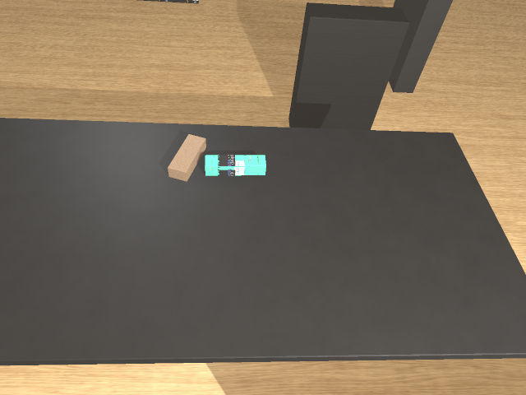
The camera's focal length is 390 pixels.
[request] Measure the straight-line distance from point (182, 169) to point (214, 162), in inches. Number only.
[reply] 3.5
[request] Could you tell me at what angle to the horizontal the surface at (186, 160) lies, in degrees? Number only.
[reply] 1
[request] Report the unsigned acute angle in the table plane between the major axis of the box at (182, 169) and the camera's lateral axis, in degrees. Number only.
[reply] 74
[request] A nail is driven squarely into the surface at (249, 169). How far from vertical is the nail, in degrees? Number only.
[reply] 88
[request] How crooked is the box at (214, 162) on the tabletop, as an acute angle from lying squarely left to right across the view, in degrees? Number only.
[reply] 4
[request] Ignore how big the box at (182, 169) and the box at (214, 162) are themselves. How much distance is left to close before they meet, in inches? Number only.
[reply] 0.9
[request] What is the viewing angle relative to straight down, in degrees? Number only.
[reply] 40
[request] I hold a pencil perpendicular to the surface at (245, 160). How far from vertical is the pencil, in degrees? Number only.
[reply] 0
